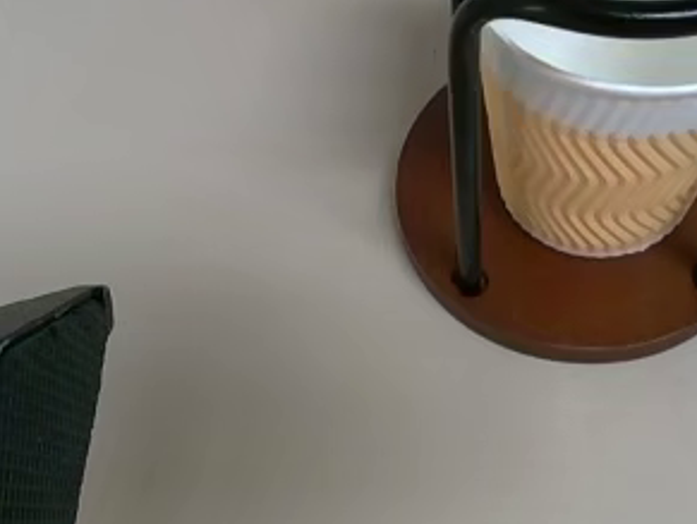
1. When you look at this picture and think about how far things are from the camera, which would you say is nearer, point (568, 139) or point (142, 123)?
point (568, 139)
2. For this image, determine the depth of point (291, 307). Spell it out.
twenty-seven centimetres
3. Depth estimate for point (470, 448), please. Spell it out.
twenty-five centimetres
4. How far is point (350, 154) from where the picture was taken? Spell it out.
twenty-nine centimetres
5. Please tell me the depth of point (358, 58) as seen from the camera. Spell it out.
thirty-one centimetres
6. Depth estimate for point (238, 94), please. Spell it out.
thirty-one centimetres
